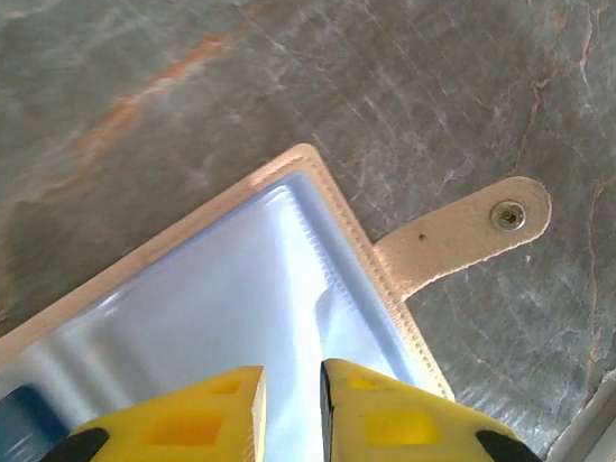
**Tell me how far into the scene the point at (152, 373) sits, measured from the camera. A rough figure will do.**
4 inches

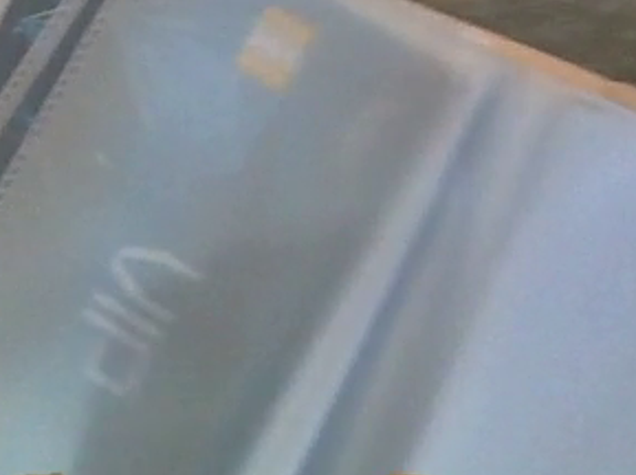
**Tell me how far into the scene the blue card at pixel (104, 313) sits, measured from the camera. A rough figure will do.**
5 inches

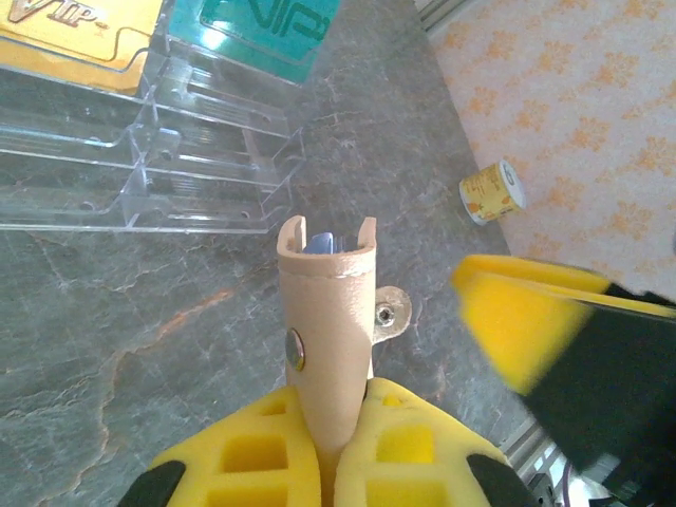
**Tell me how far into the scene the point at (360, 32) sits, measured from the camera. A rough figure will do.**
21 inches

